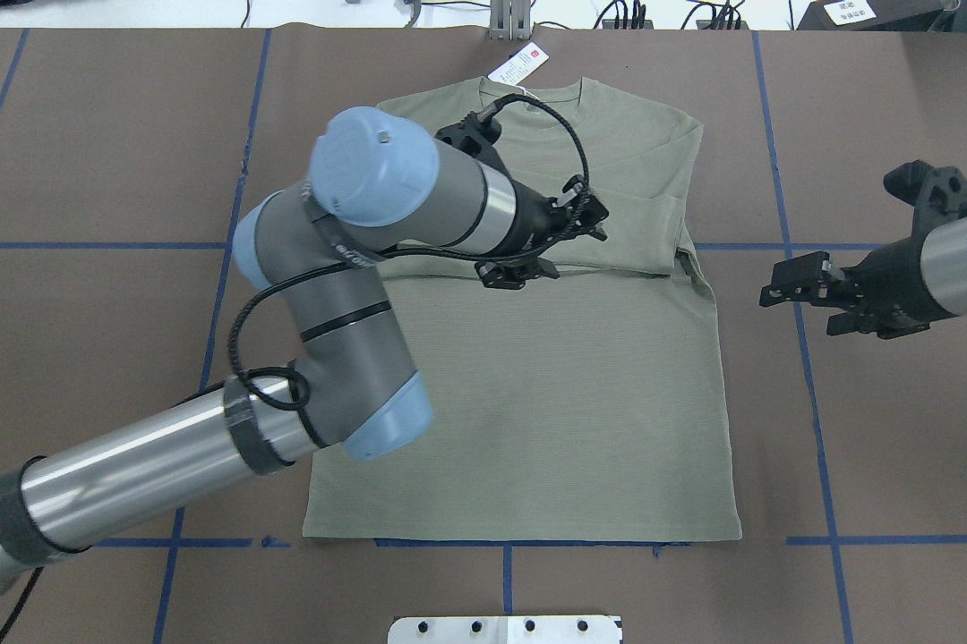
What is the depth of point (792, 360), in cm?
84.5
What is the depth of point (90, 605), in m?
0.728
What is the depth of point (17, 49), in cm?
102.1
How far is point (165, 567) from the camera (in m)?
0.739
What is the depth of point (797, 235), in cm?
90.7
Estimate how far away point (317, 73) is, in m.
1.002
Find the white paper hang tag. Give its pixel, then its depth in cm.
(526, 60), 101.7 cm
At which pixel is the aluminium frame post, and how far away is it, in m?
(510, 20), 0.989 m
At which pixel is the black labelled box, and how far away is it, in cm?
(834, 15), 110.6 cm
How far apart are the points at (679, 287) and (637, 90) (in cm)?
34.5
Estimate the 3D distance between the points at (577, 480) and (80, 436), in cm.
63.0
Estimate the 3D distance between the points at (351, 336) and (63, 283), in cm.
64.8
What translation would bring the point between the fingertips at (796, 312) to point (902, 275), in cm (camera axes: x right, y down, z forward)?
1.9, -2.9, -15.9
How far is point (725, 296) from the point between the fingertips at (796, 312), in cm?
20.3
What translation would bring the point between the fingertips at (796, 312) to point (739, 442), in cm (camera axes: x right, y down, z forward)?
-2.0, 16.4, 12.3
